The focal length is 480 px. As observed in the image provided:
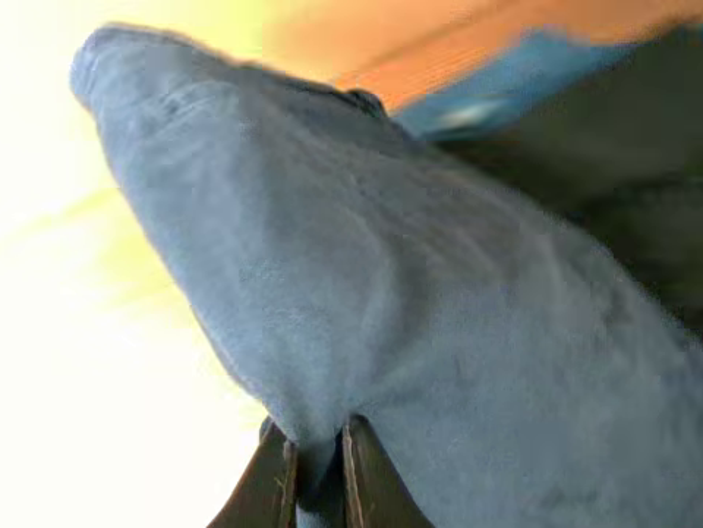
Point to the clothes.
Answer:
[450,323]

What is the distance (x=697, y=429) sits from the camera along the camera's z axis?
229 millimetres

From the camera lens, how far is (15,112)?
31.2cm

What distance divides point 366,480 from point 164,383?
301 mm

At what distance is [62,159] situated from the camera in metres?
0.359

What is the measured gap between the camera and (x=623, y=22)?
0.367 metres

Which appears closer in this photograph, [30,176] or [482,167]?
[482,167]

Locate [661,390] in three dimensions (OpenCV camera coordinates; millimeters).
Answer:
(147, 60, 231)

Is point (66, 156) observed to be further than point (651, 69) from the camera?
Yes

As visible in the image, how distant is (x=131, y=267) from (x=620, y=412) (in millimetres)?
343

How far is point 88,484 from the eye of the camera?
312mm

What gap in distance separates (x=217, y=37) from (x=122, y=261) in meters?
0.189

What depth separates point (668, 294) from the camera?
279 mm

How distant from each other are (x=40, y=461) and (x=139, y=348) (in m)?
0.103

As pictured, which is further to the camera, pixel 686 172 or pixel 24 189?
pixel 24 189

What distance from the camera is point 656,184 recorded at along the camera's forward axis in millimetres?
295

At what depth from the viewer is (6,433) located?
33.8cm

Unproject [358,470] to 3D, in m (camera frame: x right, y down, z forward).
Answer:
(0.001, 0.030, 0.070)
